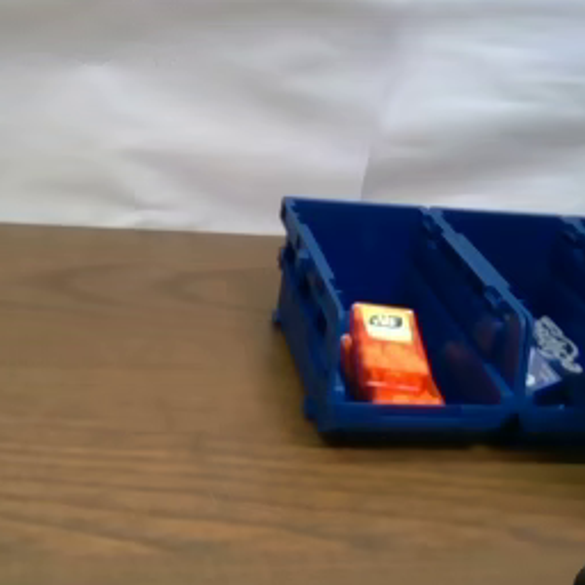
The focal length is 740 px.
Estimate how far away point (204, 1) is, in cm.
53.0
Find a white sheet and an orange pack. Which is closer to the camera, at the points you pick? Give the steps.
White sheet: pixel (103, 71), depth ≈ 55.4 cm
Orange pack: pixel (387, 373), depth ≈ 39.1 cm
Compare the depths: 39.1 < 55.4
Closer: orange pack
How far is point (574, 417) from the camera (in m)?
0.388
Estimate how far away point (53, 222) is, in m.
0.618
